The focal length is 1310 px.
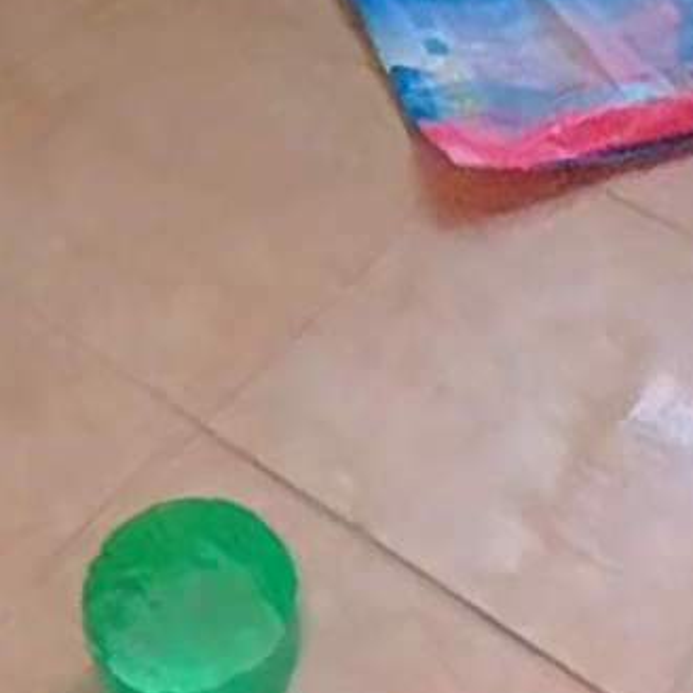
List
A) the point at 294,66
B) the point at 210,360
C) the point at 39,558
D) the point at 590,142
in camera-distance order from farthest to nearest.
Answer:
the point at 294,66
the point at 590,142
the point at 210,360
the point at 39,558

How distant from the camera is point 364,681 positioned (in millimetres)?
666

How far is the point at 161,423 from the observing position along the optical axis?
73.9 cm

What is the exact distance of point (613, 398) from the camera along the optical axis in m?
0.759

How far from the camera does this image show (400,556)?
715mm

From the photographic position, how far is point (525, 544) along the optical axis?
27.80 inches

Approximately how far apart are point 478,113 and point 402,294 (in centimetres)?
16.2

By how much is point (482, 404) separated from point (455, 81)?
10.56 inches

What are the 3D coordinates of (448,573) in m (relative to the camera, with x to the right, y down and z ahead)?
(0.055, 0.122, 0.703)

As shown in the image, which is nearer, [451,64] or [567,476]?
[567,476]

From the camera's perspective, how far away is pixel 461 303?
0.792 meters

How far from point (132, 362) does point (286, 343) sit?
0.290 feet

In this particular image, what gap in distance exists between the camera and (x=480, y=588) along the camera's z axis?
693mm

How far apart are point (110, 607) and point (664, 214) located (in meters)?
0.452

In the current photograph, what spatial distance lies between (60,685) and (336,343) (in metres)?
0.247

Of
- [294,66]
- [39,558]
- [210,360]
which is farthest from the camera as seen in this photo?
[294,66]

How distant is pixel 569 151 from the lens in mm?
846

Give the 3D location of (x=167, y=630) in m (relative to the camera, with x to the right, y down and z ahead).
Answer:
(-0.076, 0.122, 0.570)

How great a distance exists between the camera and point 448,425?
74.8 centimetres

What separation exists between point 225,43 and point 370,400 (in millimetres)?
359

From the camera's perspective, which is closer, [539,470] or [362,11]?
[539,470]

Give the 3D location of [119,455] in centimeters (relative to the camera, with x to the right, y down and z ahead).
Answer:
(-12.3, 5.9, 72.9)

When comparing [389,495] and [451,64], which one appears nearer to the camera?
[389,495]
